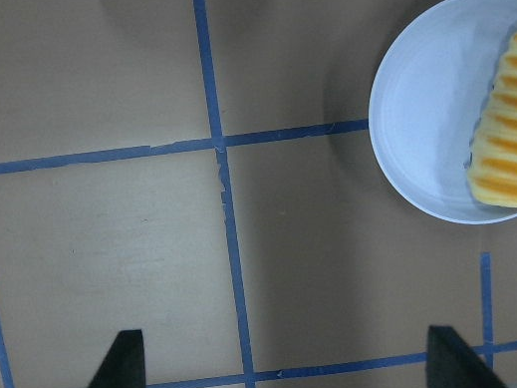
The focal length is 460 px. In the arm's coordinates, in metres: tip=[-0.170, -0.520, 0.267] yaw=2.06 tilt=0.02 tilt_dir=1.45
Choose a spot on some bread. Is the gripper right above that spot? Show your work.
Bread: pixel (515, 144)
Where the gripper would land: (257, 196)
Offset right in the image ≈ 0.214 m
Offset up in the image ≈ 0.047 m
Image right, in the arm's axes = (cos(yaw), sin(yaw)) = (cos(2.06), sin(2.06)) = (-0.470, 0.883)
Image up, in the arm's axes = (-sin(yaw), cos(yaw)) = (-0.883, -0.470)
Move = offset right × image right + offset up × image up = 0.214 × (-0.470, 0.883) + 0.047 × (-0.883, -0.470) = (-0.142, 0.167) m
Goal = tip + move = (-0.170, -0.520) + (-0.142, 0.167) = (-0.312, -0.353) m
Distance to move = √((-0.142)² + 0.167²) = 0.219 m
Lined up (within 0.02 m)? 0.219 ≥ 0.02, so no
